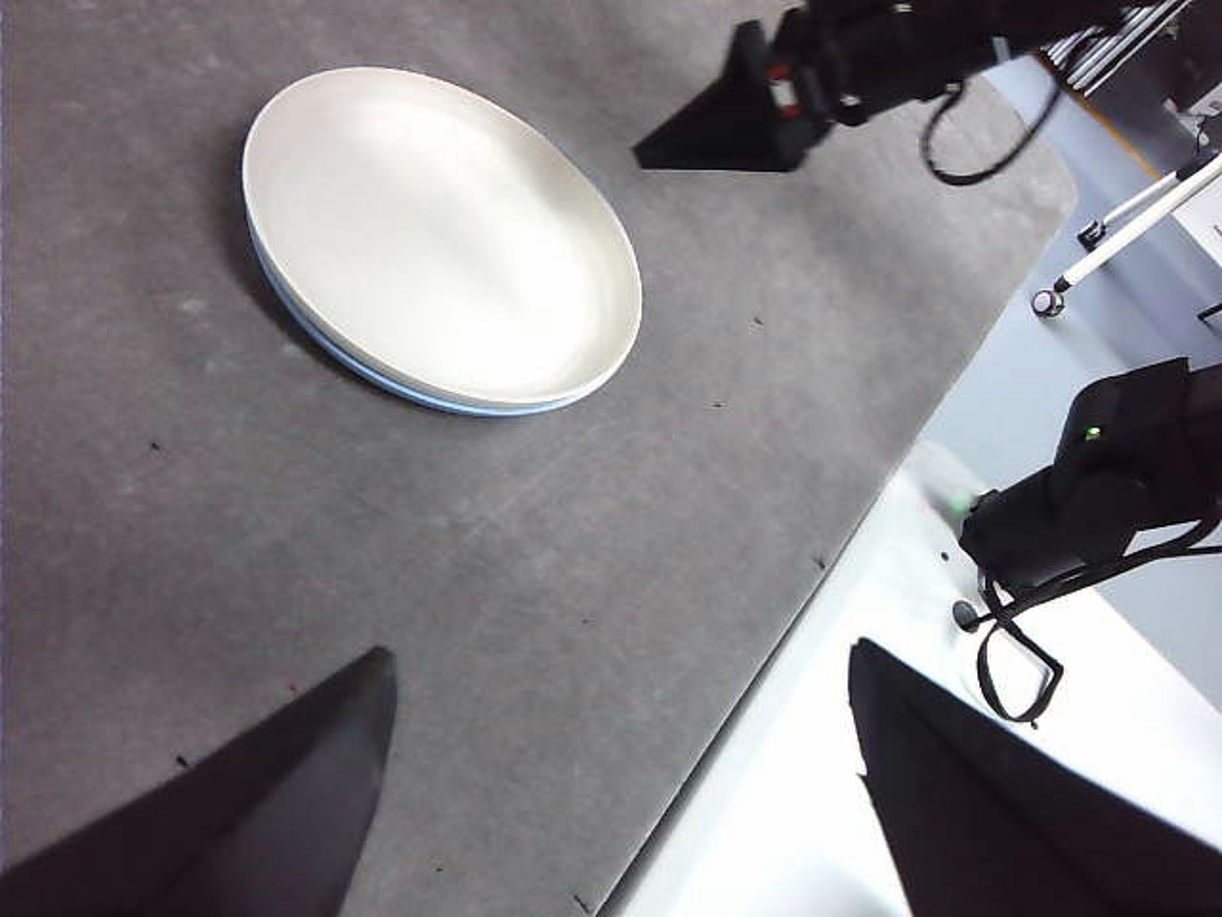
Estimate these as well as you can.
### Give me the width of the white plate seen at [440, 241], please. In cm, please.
About 20.5 centimeters

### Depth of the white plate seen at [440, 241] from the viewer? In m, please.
About 0.454 meters

